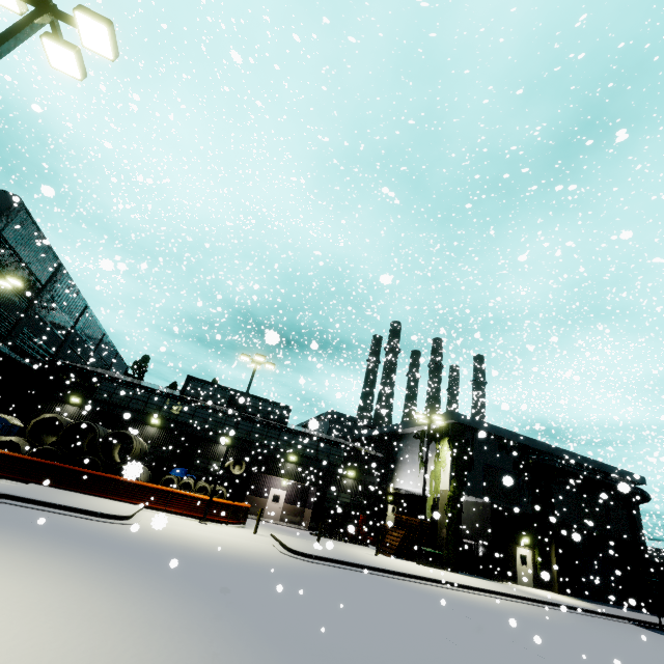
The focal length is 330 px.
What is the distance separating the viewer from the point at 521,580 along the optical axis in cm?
2430

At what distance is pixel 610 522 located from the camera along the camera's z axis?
95.9 ft

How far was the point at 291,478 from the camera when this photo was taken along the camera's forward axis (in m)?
29.6

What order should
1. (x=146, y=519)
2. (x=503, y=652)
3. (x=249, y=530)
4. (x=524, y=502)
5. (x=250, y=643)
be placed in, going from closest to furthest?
(x=250, y=643) → (x=503, y=652) → (x=146, y=519) → (x=249, y=530) → (x=524, y=502)

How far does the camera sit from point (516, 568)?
2445 cm

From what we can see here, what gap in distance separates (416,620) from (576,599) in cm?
2317

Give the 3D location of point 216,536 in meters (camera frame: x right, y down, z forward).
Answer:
(-5.57, 9.88, 16.00)

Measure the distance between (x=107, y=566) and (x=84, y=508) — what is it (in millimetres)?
6868

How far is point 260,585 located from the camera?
32.2 ft

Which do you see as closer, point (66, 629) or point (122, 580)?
point (66, 629)

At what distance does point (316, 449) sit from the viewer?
31531 mm

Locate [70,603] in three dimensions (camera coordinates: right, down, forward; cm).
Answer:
(-470, 486, 595)

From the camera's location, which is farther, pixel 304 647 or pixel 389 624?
pixel 389 624

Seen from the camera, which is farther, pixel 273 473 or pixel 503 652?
pixel 273 473

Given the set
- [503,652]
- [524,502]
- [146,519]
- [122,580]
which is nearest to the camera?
[122,580]

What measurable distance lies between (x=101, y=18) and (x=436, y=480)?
2964cm

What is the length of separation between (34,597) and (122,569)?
2.85 m

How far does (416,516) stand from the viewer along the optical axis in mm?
33344

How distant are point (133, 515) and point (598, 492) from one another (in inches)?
1449

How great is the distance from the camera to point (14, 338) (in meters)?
25.3

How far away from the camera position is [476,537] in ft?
85.0

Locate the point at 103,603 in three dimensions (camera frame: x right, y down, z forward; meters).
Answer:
(-4.31, 5.11, 6.26)

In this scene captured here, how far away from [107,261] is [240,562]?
11821 mm
